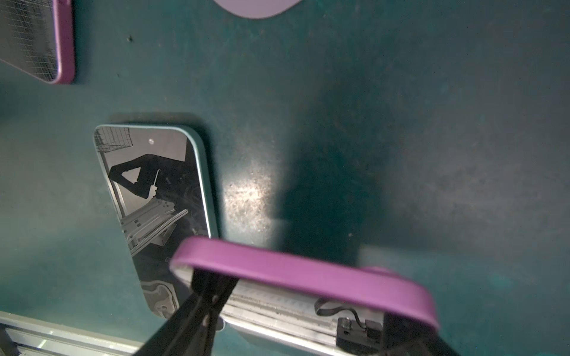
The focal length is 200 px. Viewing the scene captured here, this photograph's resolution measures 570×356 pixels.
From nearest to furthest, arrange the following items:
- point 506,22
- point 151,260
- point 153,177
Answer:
point 506,22
point 153,177
point 151,260

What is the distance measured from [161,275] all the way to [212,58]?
148 mm

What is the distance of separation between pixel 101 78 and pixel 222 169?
87 mm

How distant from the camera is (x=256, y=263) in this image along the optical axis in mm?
49

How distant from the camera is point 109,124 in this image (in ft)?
0.381

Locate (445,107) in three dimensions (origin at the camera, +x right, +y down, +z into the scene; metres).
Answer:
(0.067, -0.027, 0.089)

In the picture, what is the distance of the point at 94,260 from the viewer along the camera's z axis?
17.0cm

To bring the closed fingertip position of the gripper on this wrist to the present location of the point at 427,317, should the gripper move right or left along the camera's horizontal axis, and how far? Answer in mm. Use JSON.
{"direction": "right", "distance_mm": 30}

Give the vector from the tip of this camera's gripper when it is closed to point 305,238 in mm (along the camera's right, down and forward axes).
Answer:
(8, -12, 29)

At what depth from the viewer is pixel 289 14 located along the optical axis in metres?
0.090

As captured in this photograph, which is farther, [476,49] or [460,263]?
[460,263]

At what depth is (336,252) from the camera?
122 mm

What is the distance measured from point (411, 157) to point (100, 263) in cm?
24.7

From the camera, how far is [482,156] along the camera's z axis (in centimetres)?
9.2

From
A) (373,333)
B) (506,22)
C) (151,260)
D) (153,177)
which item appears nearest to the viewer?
(506,22)

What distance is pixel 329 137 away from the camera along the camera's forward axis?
0.337 feet

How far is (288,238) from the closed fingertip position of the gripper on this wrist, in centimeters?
3.3

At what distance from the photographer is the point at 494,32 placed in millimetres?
79

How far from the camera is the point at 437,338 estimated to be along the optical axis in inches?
2.38

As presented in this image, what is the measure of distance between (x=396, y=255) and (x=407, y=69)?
92 mm

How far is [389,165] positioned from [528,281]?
0.312 feet

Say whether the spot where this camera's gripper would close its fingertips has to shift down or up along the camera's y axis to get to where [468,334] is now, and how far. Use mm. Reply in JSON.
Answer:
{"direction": "down", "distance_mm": 44}

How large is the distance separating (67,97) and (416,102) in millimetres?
202

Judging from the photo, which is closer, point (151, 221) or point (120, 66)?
point (120, 66)

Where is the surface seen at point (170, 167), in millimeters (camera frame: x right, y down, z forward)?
(-73, -2, 117)

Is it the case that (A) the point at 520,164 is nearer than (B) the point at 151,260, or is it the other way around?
(A) the point at 520,164

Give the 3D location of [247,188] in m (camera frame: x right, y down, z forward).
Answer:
(-0.029, 0.009, 0.121)
